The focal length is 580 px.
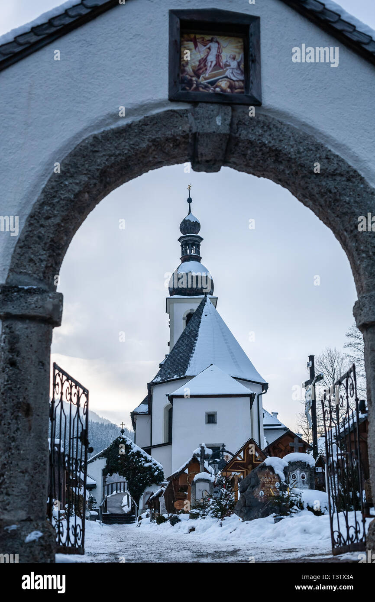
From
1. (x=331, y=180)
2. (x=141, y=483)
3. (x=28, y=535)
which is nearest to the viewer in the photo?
(x=28, y=535)

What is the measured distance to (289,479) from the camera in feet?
39.6

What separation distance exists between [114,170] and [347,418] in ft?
11.2

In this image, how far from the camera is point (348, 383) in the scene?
5.87m

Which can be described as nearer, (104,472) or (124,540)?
(124,540)

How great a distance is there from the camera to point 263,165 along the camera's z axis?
20.0 feet

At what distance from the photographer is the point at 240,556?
21.0ft

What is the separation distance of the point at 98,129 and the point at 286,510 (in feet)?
24.1

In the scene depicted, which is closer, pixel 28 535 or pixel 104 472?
pixel 28 535

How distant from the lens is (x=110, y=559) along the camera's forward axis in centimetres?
599

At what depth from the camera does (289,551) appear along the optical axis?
670 centimetres

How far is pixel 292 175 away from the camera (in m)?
5.99

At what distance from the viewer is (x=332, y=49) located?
6113 mm

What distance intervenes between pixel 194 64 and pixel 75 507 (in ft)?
16.6

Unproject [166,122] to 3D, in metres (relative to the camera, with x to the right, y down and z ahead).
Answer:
(-0.22, -1.80, 5.87)

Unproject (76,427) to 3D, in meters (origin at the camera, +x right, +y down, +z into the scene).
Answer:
(-1.21, 1.39, 6.37)

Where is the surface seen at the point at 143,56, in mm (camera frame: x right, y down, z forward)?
(-445, -2501, 5926)

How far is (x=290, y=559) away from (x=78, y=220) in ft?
12.9

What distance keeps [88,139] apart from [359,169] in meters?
2.70

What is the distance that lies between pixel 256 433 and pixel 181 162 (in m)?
22.1

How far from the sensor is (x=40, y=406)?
5.04 metres

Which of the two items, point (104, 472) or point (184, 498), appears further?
point (104, 472)

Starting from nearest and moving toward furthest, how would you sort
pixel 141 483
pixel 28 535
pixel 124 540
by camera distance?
pixel 28 535, pixel 124 540, pixel 141 483
